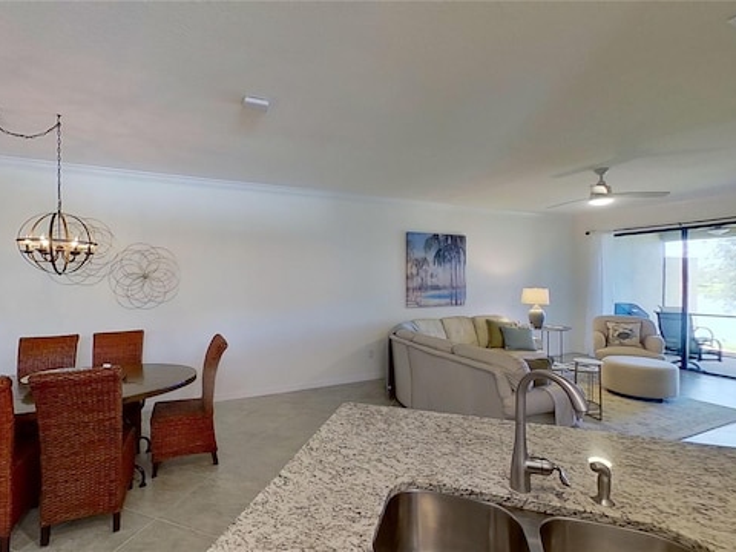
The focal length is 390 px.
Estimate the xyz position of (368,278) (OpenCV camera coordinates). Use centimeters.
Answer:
(-2, 3, 549)

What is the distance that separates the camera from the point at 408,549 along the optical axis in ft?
3.35

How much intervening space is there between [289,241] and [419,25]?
343cm

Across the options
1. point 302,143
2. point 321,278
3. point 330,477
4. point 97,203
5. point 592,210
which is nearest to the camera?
point 330,477

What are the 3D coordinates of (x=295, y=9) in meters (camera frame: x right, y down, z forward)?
(-0.31, -1.11, 1.62)

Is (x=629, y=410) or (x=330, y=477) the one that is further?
(x=629, y=410)

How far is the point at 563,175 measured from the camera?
4406mm

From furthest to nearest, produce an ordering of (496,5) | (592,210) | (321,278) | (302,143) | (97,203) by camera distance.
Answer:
(592,210) > (321,278) > (97,203) > (302,143) > (496,5)

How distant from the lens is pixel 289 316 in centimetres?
489

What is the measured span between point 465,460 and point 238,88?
7.31 ft

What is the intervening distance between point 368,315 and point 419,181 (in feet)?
6.40

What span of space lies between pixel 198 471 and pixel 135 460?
522 millimetres

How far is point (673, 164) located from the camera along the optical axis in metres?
4.13

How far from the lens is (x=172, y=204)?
165 inches

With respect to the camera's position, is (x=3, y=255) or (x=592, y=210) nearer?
(x=3, y=255)

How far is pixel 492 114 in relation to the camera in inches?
107

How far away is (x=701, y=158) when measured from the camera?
3.95m

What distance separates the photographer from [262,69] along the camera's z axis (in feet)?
6.78

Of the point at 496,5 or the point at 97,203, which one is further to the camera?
the point at 97,203

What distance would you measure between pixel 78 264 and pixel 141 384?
1.97 metres

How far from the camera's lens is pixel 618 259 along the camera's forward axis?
7.08 meters

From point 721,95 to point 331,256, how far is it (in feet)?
12.5

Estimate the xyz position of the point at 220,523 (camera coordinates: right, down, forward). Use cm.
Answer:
(-88, 147, 227)
